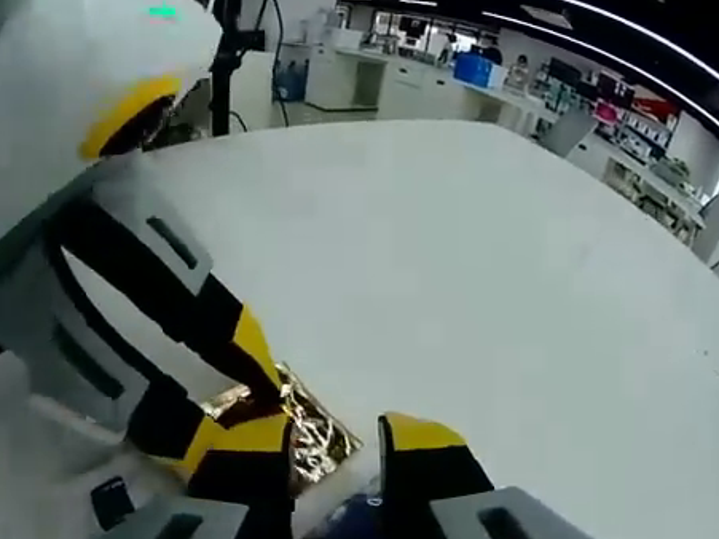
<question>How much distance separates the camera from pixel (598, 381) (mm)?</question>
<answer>197 millimetres</answer>
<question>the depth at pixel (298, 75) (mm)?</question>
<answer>3202 millimetres</answer>
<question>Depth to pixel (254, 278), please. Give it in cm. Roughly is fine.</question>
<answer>22 centimetres</answer>
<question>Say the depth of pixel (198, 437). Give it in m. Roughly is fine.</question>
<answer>0.09 metres</answer>
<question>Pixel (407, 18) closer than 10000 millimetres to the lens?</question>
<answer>yep</answer>
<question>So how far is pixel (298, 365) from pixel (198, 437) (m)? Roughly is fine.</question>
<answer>0.08 metres</answer>
